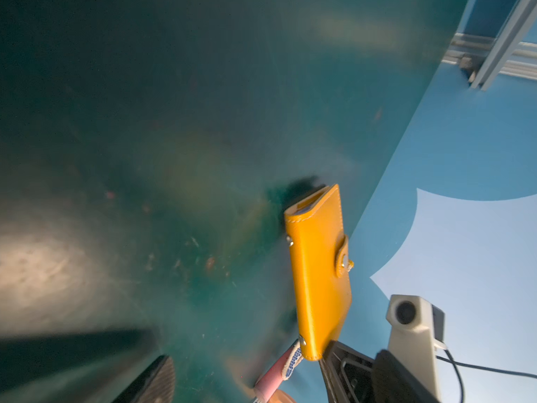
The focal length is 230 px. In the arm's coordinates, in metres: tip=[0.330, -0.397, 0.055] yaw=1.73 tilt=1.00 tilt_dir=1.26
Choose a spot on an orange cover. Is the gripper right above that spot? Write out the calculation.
Orange cover: pixel (314, 226)
Where the gripper would land: (198, 307)
Error right in the image: about 0.074 m
Error up in the image: about -0.002 m
Image right, in the arm's axes = (cos(yaw), sin(yaw)) = (cos(1.73), sin(1.73)) = (-0.159, 0.987)
Image up, in the arm's axes = (-sin(yaw), cos(yaw)) = (-0.987, -0.159)
Move = error right * image right + error up * image up = 0.074 * (-0.159, 0.987) + (-0.002) * (-0.987, -0.159) = (-0.010, 0.073) m
New position = tip + move = (0.330, -0.397) + (-0.010, 0.073) = (0.320, -0.324) m
Distance to move = sqrt((-0.010)^2 + 0.073^2) = 0.074 m
Lined up (within 0.02 m)? 0.074 >= 0.02, so no
